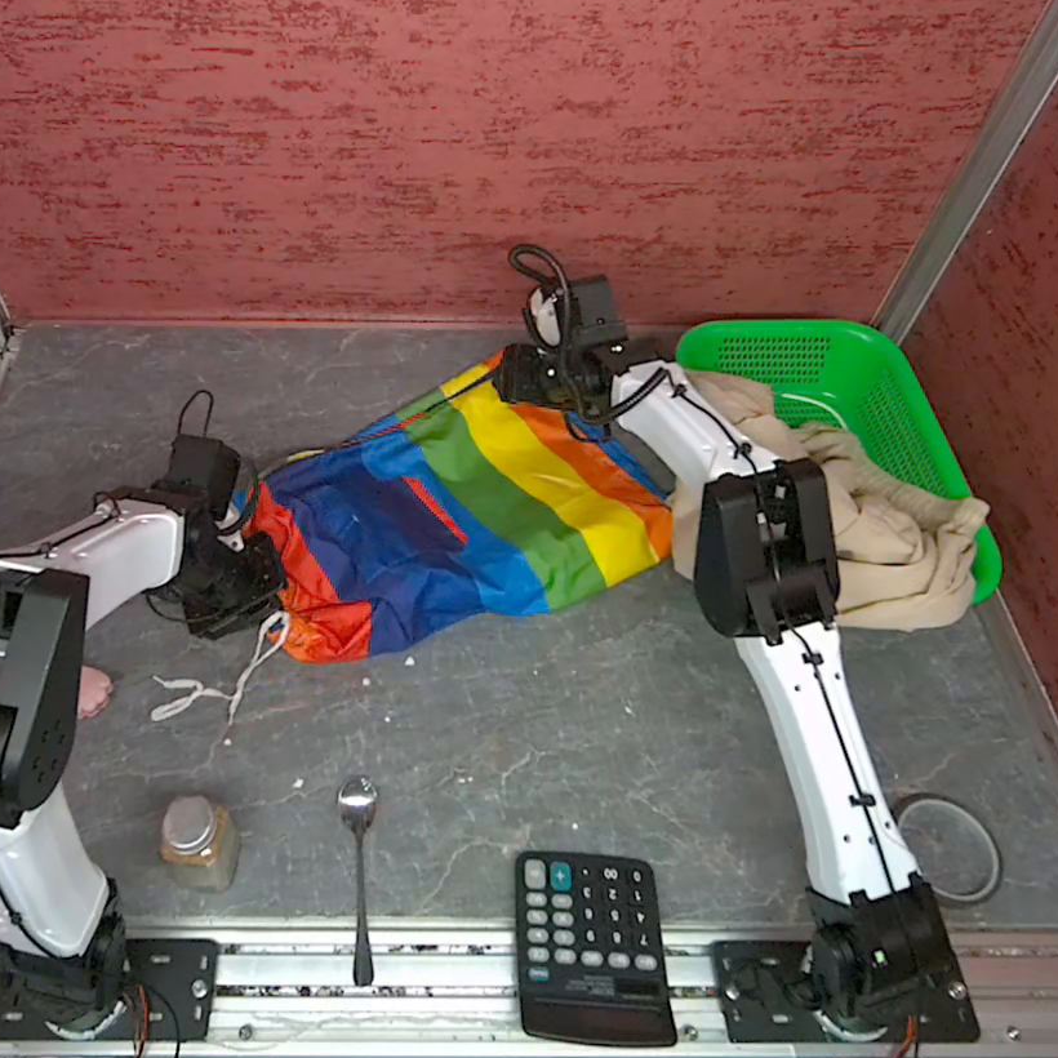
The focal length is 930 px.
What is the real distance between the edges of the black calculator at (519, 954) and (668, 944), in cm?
12.1
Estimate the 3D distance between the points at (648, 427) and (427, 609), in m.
0.281
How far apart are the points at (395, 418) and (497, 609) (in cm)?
28.9
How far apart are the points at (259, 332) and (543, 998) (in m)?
0.820
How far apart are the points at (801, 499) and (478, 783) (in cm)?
39.4
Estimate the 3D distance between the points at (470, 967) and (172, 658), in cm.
39.5
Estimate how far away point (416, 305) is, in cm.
125.0
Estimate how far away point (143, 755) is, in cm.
87.9
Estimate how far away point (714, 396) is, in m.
0.947
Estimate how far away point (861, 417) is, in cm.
113.3
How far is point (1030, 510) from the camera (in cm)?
100.9
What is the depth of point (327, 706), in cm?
91.1
